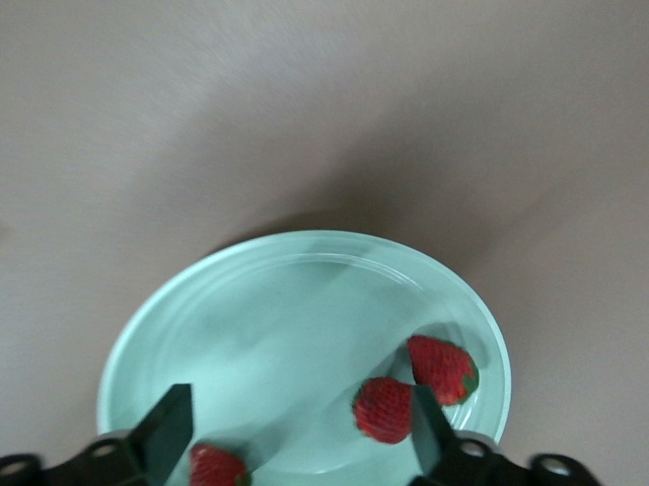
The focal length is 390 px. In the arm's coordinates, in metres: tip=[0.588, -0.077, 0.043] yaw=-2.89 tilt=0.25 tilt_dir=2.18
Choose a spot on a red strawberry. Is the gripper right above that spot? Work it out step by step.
Red strawberry: pixel (381, 400)
Where the gripper would land: (300, 344)
Gap right in the picture ≈ 0.037 m
Gap up in the picture ≈ -0.018 m
Picture right, in the arm's axes = (cos(yaw), sin(yaw)) = (cos(-2.89), sin(-2.89)) = (-0.969, -0.249)
Picture up, in the arm's axes = (-sin(yaw), cos(yaw)) = (0.249, -0.969)
Move = gap right × picture right + gap up × picture up = 0.037 × (-0.969, -0.249) + (-0.018) × (0.249, -0.969) = (-0.040, 0.008) m
Goal = tip + move = (0.588, -0.077) + (-0.040, 0.008) = (0.548, -0.069) m
Length of the move = √((-0.040)² + 0.008²) = 0.041 m
Lined up (within 0.02 m)? 0.041 ≥ 0.02, so no
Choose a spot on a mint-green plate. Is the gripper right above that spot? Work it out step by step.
Mint-green plate: pixel (276, 326)
Where the gripper would land: (300, 344)
Gap right in the picture ≈ -0.012 m
Gap up in the picture ≈ 0.011 m
Picture right, in the arm's axes = (cos(yaw), sin(yaw)) = (cos(-2.89), sin(-2.89)) = (-0.969, -0.249)
Picture up, in the arm's axes = (-sin(yaw), cos(yaw)) = (0.249, -0.969)
Move = gap right × picture right + gap up × picture up = -0.012 × (-0.969, -0.249) + 0.011 × (0.249, -0.969) = (0.014, -0.008) m
Goal = tip + move = (0.588, -0.077) + (0.014, -0.008) = (0.602, -0.085) m
Length of the move = √(0.014² + (-0.008)²) = 0.016 m
Lined up (within 0.02 m)? 0.016 < 0.02, so yes
